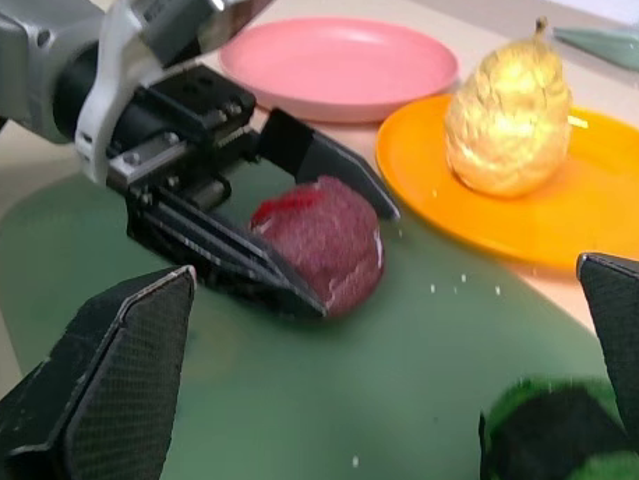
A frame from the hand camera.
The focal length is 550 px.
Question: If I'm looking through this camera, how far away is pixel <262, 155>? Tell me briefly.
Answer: 27.1 cm, roughly.

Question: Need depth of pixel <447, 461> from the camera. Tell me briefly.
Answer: Roughly 18.4 cm from the viewpoint.

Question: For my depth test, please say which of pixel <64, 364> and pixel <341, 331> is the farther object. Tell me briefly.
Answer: Pixel <341, 331> is further.

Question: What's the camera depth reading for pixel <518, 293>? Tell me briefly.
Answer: That's 25.4 cm.

